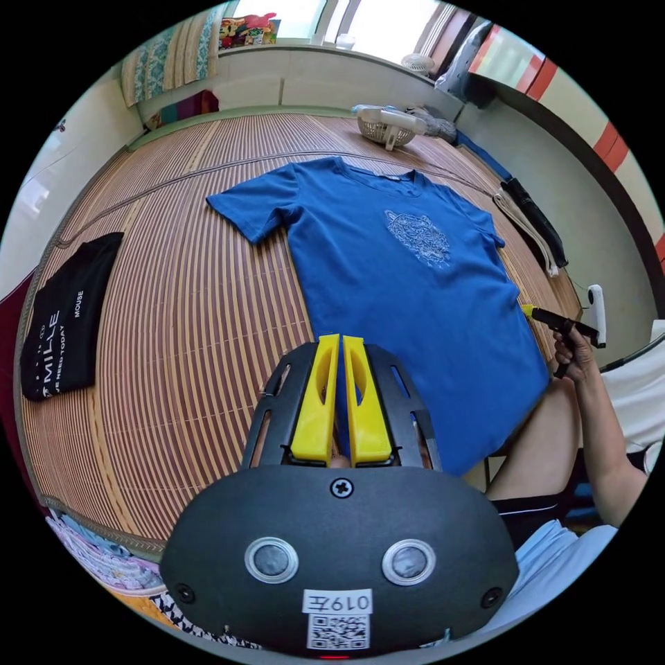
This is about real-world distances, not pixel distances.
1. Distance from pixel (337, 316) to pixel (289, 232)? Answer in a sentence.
Measured in 3D, the distance from pixel (289, 232) to pixel (337, 316) is 213 mm.
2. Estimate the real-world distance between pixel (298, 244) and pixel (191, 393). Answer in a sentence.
Pixel (191, 393) lies at a distance from pixel (298, 244) of about 339 mm.
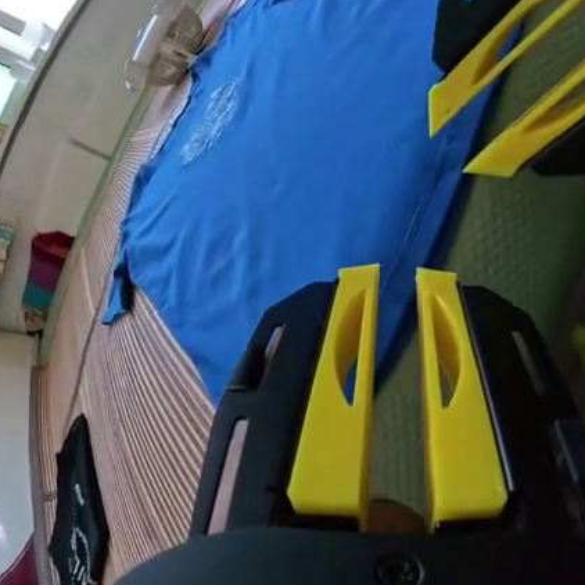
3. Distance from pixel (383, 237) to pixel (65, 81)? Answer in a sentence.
Measured in 3D, the distance from pixel (65, 81) to pixel (383, 237) is 2654 mm.
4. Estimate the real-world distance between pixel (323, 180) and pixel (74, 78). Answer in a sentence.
Pixel (74, 78) lies at a distance from pixel (323, 180) of about 2533 mm.
